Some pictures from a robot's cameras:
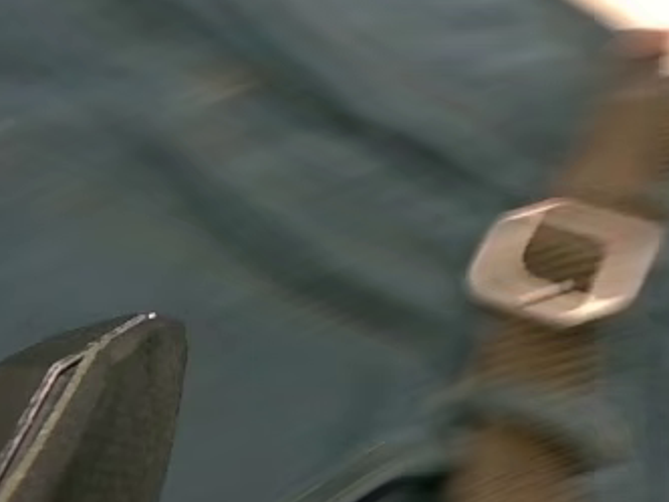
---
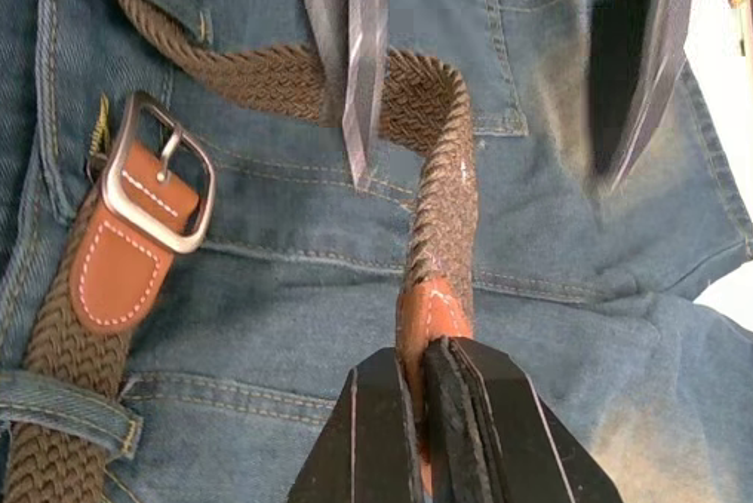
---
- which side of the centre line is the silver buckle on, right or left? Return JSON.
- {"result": "left"}
